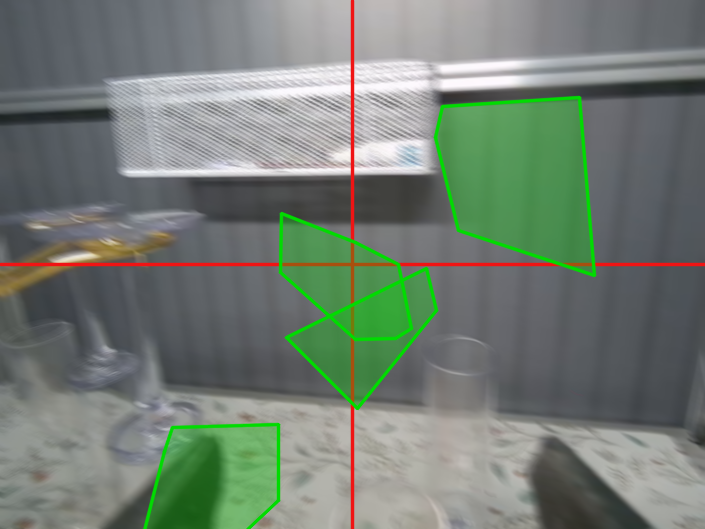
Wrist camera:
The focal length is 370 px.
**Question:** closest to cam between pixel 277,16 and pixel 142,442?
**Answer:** pixel 142,442

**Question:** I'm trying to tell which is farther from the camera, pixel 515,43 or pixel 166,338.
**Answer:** pixel 166,338

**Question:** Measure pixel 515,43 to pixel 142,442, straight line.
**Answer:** 52.3 cm

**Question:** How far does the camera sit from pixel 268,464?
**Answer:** 50.8 cm

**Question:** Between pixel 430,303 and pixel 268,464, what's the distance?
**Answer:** 30.3 cm

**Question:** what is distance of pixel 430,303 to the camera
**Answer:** 56.7 cm

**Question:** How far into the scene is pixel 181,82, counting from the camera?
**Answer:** 44.7 cm

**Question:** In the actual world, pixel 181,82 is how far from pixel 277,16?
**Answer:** 16.2 cm

